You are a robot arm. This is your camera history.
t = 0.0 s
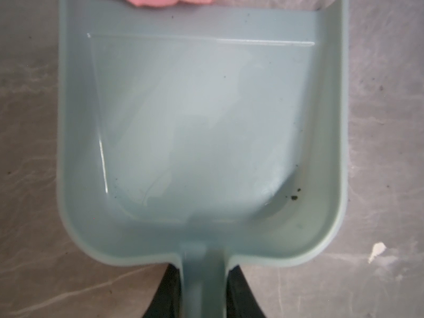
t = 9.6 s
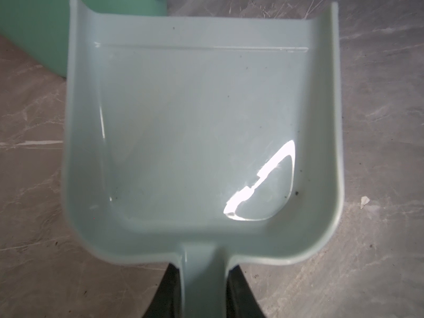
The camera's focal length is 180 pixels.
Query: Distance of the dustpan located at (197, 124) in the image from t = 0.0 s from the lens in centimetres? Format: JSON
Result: {"result_cm": 9.3}
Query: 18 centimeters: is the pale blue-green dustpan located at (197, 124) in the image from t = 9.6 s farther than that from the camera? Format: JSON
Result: {"result": false}
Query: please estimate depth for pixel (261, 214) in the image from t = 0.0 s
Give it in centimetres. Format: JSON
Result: {"result_cm": 9.9}
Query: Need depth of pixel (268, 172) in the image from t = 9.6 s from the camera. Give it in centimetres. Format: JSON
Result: {"result_cm": 9.9}
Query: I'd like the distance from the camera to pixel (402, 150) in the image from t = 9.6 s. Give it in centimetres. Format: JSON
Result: {"result_cm": 20.1}
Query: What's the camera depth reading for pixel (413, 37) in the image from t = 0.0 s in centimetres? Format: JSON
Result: {"result_cm": 10.1}
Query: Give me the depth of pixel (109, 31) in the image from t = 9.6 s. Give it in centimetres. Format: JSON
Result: {"result_cm": 9.0}
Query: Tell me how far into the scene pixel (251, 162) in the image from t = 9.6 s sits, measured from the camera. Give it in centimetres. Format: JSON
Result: {"result_cm": 9.9}
